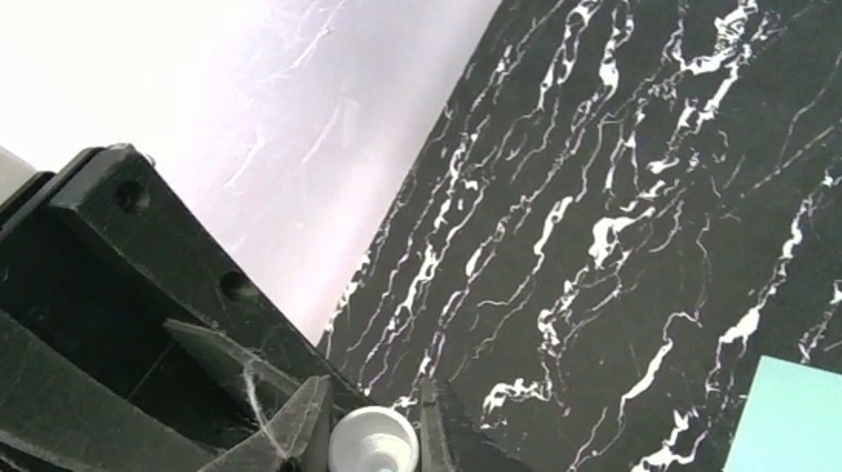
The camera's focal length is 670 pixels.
what's the side-to-side gap from the fingers to the envelope
Measure in centimetres.
Answer: 23.7 centimetres to the right
13 centimetres forward along the gripper axis — would that still leave it short of the envelope? (yes/no)
Answer: no
